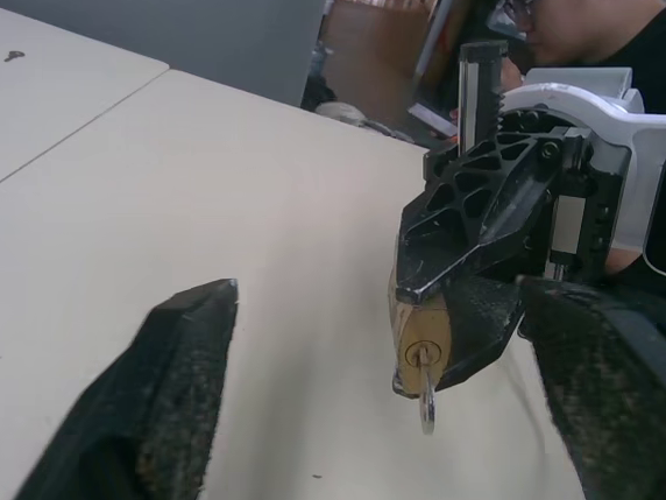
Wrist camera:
The range from the camera to the point at (618, 316) is 0.071m.
Taking depth into account, the point at (618, 316) and the tiny silvery key @ (425, 402) are 0.050m apart.
Comparing the tiny silvery key @ (425, 402) with the point at (309, 420), the object at greater depth is the point at (309, 420).
In this photo, of the point at (652, 227) and the point at (149, 389), the one closer to the camera is the point at (149, 389).
The camera's distance to the point at (469, 209) comes out to 0.112m.
Looking through the camera, the point at (553, 218) is about 0.148m away.
The point at (489, 470) sits 0.232m from the camera.
